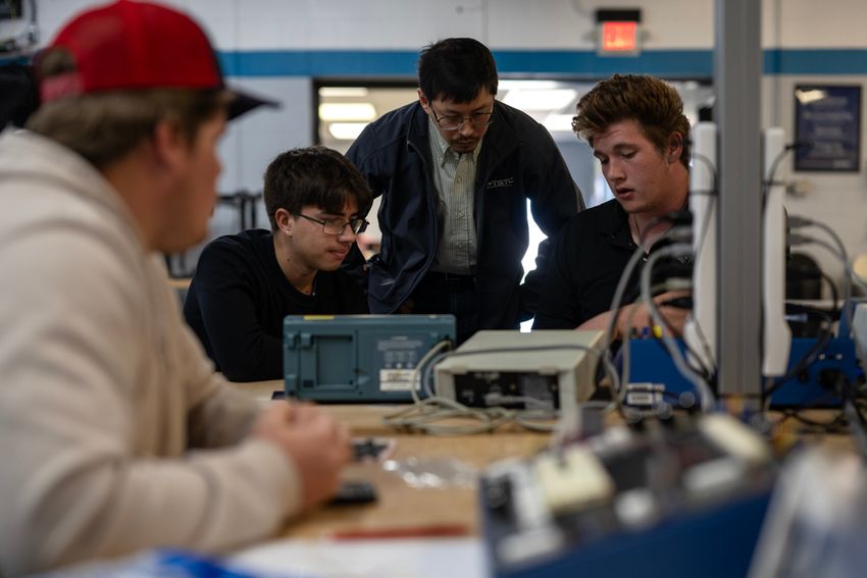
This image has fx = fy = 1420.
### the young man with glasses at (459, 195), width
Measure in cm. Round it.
About 47cm.

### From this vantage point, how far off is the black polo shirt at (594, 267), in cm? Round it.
Looks like 287cm.

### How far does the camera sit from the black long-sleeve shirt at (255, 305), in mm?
It's about 2865mm away.

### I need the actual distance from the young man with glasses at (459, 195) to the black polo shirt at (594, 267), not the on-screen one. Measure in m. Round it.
About 0.51m apart.

